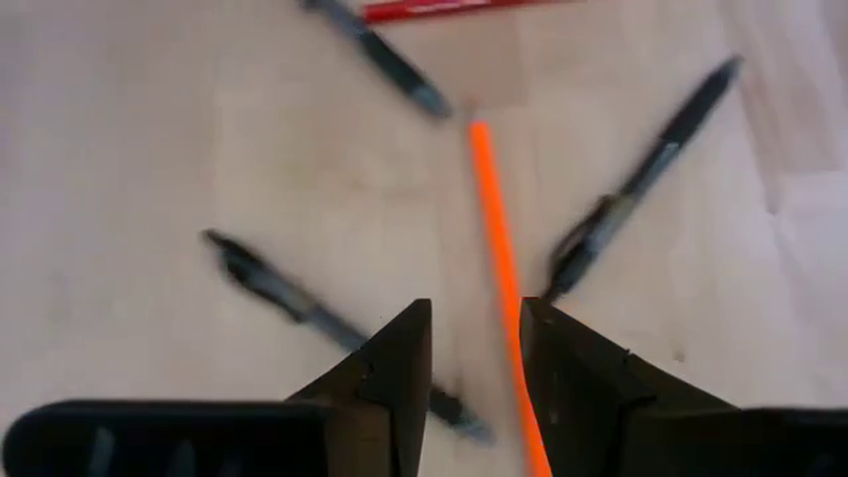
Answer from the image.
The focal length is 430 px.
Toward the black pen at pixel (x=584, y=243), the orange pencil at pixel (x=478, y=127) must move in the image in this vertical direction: down.
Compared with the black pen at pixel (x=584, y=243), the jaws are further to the left in the image.
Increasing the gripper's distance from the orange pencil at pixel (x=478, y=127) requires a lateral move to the left.
